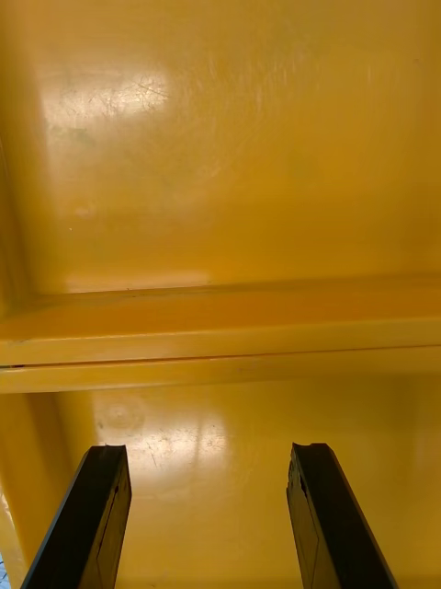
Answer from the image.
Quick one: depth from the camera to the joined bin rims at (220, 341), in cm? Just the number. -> 18.4
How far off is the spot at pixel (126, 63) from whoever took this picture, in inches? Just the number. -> 8.2
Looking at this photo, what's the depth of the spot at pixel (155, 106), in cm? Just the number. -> 21.4
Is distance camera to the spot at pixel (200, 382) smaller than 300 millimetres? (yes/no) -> yes
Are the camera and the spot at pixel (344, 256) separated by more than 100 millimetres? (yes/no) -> yes
